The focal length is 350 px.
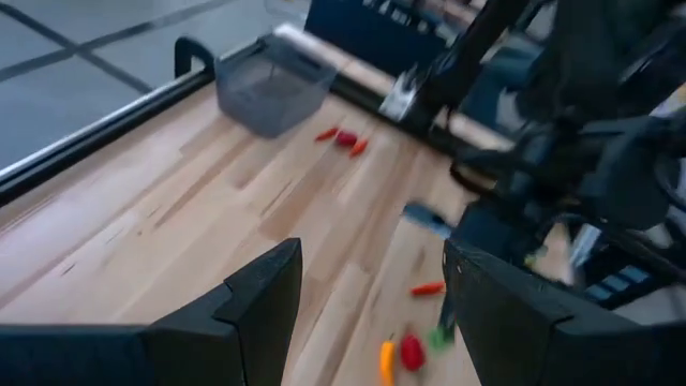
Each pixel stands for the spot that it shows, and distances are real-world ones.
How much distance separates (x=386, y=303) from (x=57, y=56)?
7.210ft

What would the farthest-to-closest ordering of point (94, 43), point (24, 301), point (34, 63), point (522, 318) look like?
1. point (94, 43)
2. point (34, 63)
3. point (24, 301)
4. point (522, 318)

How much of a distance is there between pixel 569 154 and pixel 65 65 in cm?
226.0

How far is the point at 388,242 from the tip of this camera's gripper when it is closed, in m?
0.42

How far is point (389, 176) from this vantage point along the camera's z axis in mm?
620

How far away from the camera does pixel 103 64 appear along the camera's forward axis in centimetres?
183.6

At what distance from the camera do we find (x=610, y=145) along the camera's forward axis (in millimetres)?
243

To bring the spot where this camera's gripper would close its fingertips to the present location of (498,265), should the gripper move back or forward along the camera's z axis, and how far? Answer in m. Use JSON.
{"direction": "back", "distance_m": 0.025}

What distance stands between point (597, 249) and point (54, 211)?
0.92m

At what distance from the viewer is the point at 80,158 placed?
440 millimetres

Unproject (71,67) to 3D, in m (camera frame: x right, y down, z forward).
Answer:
(-1.397, -0.657, 1.750)

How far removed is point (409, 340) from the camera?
416mm

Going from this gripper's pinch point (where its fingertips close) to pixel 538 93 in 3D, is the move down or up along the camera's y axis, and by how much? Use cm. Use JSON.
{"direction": "up", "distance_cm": 11.4}

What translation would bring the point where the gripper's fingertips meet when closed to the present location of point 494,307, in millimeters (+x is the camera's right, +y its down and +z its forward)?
(23, 6, -33)

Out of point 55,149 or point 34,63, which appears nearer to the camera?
point 55,149

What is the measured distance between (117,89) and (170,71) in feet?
1.06

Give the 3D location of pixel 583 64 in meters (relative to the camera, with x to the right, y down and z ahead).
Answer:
(0.212, -0.116, 0.305)

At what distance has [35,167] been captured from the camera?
400mm

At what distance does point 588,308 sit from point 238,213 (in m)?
0.45

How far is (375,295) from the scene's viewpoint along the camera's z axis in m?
0.46

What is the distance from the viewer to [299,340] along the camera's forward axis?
0.39 m

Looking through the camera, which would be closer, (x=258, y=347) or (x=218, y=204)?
(x=258, y=347)

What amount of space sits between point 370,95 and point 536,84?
45.5 centimetres

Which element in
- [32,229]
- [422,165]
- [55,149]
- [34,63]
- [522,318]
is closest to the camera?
[522,318]

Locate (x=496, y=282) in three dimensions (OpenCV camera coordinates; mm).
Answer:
(33, 19, 75)

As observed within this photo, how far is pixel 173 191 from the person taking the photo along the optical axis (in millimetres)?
458

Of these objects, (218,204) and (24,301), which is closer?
(24,301)
